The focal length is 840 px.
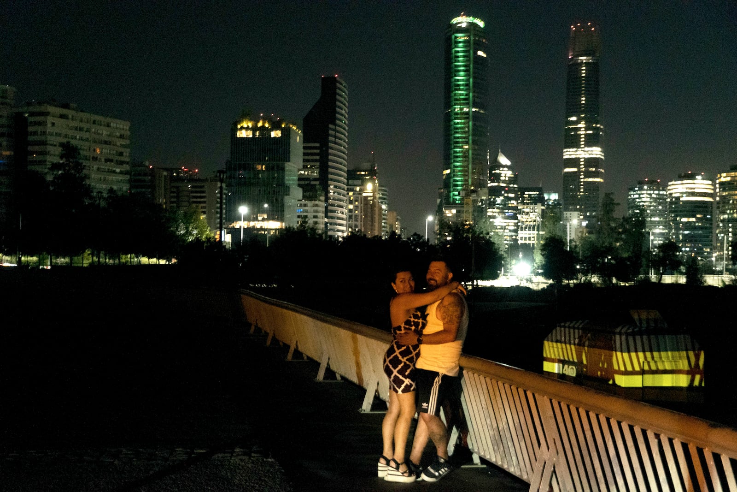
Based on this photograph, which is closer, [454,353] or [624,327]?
[454,353]

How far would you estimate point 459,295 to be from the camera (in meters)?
7.06

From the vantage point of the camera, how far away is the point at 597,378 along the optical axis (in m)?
9.59

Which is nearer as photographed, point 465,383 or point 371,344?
point 465,383

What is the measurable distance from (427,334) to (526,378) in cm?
93

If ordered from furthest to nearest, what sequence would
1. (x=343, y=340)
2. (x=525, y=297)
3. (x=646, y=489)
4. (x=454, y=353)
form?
1. (x=525, y=297)
2. (x=343, y=340)
3. (x=454, y=353)
4. (x=646, y=489)

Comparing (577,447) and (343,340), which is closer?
(577,447)

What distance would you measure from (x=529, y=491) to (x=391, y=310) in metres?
1.86

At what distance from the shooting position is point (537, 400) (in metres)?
6.64

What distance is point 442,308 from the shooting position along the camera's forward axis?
275 inches

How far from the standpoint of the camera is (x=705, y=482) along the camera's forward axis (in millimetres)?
4789

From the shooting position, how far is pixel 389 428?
721 centimetres

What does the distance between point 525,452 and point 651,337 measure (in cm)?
351

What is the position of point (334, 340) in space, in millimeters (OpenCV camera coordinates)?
(-551, 1528, 13672)

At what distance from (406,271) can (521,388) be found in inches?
56.3

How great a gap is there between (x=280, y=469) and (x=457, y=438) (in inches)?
72.7

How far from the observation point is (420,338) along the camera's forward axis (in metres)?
7.14

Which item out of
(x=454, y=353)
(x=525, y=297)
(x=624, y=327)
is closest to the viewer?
(x=454, y=353)

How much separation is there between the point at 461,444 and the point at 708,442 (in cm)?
412

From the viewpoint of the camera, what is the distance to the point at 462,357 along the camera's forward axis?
7828 millimetres

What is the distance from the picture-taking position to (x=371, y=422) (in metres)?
10.3

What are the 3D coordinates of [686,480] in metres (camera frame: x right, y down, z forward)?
(1.83, 1.35, 4.84)

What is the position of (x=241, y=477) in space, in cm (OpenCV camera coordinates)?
(-111, 203, 738)
